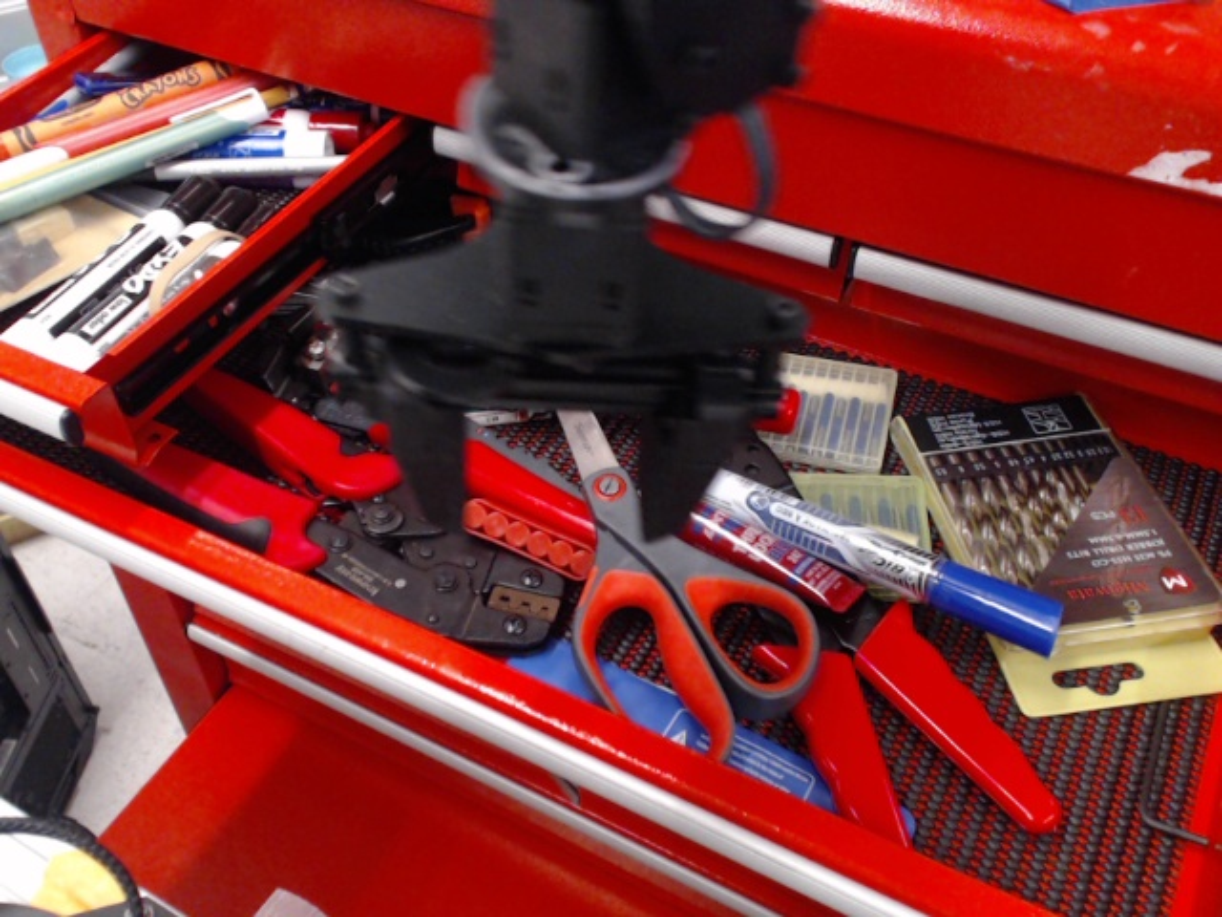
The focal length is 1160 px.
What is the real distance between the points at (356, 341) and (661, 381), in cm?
6.6
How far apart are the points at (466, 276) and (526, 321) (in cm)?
2.3
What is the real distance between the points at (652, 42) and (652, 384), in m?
0.093
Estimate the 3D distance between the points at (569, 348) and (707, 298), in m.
0.033
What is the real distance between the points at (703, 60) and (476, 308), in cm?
7.6
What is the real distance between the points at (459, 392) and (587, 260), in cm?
5.2
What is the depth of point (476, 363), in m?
0.250
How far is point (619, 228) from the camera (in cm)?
20.8
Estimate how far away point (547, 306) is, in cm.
22.3
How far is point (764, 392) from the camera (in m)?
0.253
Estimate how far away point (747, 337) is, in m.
0.237
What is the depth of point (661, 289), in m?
0.243
